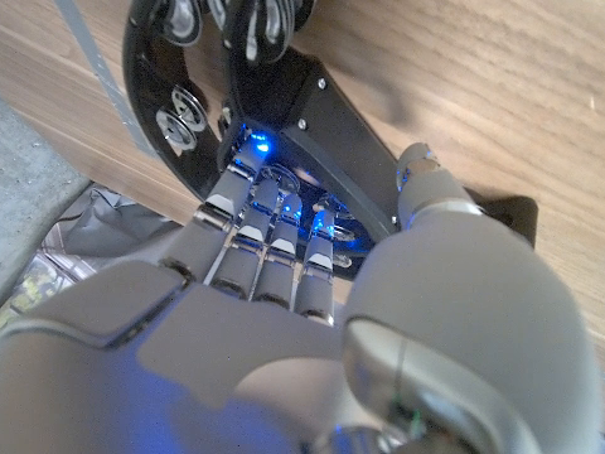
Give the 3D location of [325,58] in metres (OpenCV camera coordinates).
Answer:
(0.011, -0.073, 0.135)

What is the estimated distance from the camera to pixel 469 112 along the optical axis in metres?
0.131

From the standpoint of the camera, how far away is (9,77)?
0.295 m

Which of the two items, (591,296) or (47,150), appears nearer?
(591,296)

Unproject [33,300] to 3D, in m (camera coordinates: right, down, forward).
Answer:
(-0.441, 0.112, 0.443)

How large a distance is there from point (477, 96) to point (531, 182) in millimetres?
58

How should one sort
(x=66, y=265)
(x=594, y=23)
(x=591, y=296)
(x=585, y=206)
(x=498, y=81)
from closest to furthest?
(x=594, y=23)
(x=498, y=81)
(x=585, y=206)
(x=591, y=296)
(x=66, y=265)

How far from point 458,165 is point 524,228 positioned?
44 mm

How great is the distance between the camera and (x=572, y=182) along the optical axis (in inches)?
5.48

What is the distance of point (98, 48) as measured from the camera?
0.196 metres

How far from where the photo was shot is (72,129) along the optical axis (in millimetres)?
347

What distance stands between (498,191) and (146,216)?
57.8 centimetres

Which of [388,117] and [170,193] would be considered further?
[170,193]

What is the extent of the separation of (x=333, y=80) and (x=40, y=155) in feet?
1.770

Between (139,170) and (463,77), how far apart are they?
1.253ft

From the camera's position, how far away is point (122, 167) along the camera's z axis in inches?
15.20

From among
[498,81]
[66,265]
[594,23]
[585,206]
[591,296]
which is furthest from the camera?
[66,265]

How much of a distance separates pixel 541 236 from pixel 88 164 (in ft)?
1.893

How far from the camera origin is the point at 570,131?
0.396ft

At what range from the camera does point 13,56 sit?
252 millimetres

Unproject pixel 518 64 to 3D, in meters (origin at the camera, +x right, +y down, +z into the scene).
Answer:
(0.081, -0.056, 0.108)

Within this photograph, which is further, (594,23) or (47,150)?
(47,150)

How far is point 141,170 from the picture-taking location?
1.210ft
